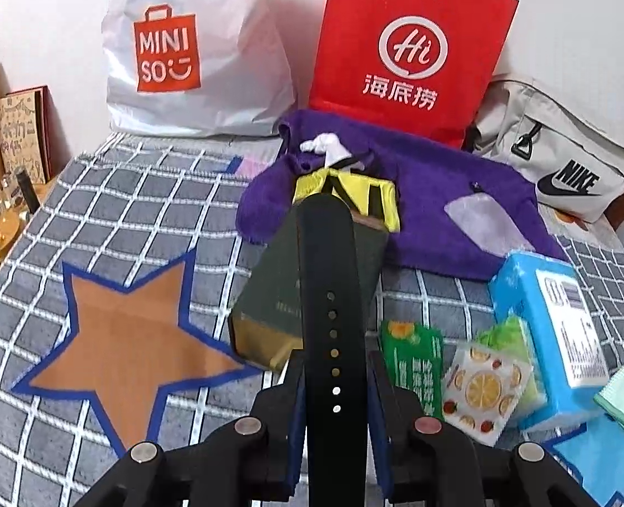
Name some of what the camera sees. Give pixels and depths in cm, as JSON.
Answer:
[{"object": "checked bedspread", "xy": [119, 222], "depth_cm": 29.8}]

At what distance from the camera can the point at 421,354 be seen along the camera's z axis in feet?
0.807

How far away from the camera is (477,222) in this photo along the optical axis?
0.366 meters

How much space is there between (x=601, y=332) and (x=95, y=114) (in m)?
0.898

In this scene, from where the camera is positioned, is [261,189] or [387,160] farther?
[387,160]

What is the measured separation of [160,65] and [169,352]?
295 millimetres

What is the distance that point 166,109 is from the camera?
0.359 m

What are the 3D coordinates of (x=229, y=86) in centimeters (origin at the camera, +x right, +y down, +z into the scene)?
(-9.4, -18.5, 34.1)

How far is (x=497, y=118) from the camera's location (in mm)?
425

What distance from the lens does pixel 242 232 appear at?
0.298 metres

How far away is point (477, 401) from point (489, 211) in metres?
0.259

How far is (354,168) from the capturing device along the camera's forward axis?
1.174ft

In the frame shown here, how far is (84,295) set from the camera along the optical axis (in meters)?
0.237

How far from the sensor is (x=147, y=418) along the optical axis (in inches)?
7.37

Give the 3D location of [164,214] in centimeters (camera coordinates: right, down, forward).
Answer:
(-14.4, -3.9, 31.2)

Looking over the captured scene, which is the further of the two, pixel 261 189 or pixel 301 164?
pixel 301 164

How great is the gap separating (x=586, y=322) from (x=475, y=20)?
358 millimetres

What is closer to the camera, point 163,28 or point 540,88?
point 163,28
